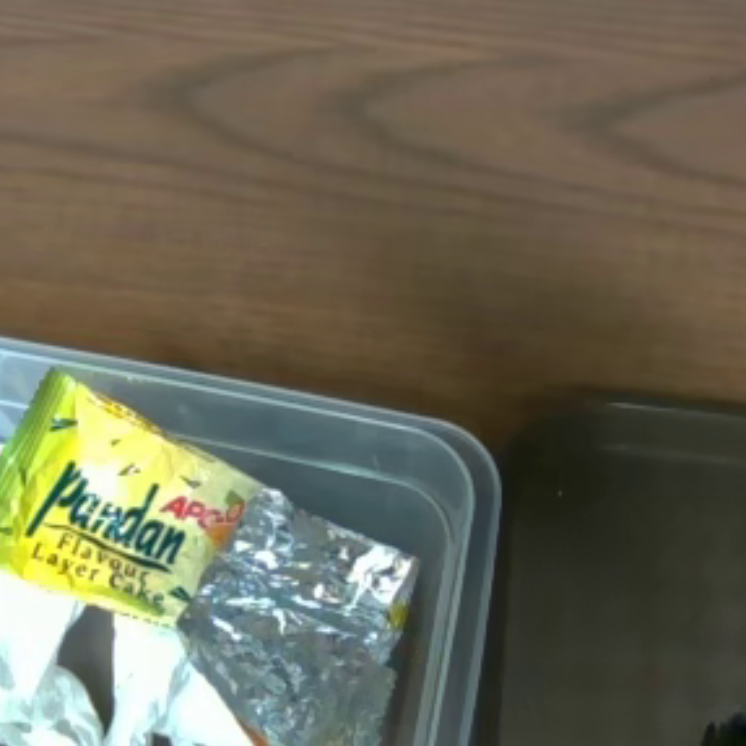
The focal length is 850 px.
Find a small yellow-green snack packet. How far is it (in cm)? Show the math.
Pixel: (105, 515)
Edges: (1, 456), (201, 568)
Size in pixels = sqrt((201 - 1)**2 + (568 - 456)**2) = 229 px
Real size ~ 6.4 cm
Distance = focal length * real size / size in pixels = 850 * 6.4 / 229 = 23.8 cm
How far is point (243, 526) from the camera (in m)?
0.241
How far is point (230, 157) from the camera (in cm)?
38.8
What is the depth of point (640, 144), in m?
0.377
